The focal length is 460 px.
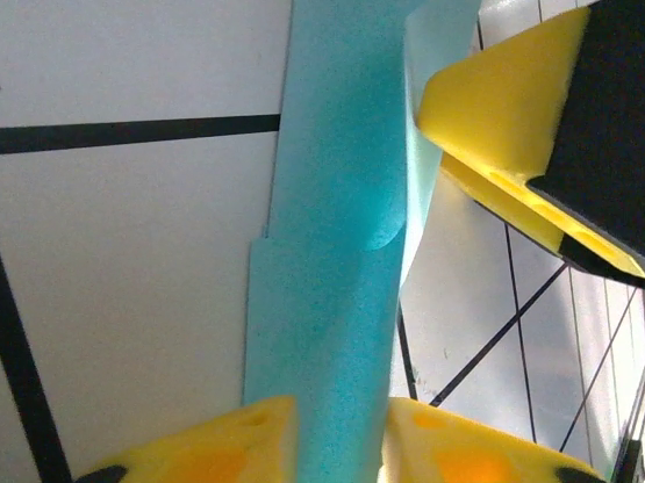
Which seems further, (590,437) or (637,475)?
(637,475)

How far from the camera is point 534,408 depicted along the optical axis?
0.235 m

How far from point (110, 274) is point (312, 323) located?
4.6 cm

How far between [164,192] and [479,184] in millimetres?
114

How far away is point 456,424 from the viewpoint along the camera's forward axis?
0.248ft

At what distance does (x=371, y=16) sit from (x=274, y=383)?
0.111m

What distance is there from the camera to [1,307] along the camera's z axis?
6.9cm

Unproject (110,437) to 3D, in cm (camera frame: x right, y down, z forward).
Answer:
(-3.7, 3.4, 7.9)

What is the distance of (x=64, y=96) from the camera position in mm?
77

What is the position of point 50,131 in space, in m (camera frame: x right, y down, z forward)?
(-0.044, -0.018, 0.075)

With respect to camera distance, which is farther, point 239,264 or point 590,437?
point 590,437

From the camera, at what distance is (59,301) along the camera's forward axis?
75 mm

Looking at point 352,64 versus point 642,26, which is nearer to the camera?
point 642,26

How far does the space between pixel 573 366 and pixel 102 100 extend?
12.29 inches

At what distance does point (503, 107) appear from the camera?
0.094 metres

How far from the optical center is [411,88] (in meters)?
0.137

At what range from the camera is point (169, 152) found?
0.090m
